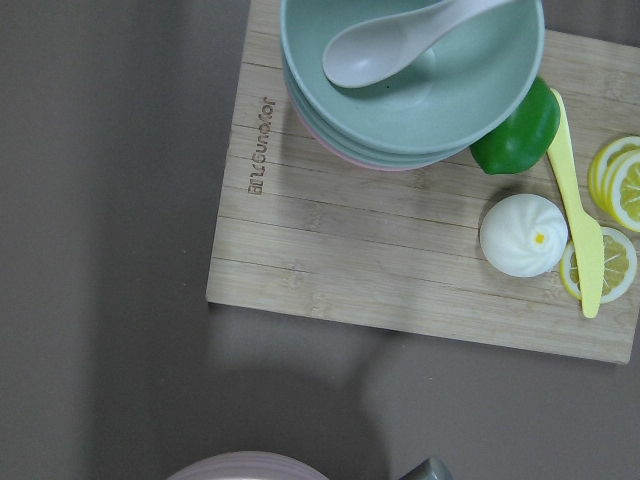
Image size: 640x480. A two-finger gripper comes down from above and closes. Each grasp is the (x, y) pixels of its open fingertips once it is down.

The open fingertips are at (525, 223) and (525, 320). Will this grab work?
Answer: No

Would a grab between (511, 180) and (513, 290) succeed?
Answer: Yes

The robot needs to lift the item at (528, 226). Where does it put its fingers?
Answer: [[509, 289], [521, 180]]

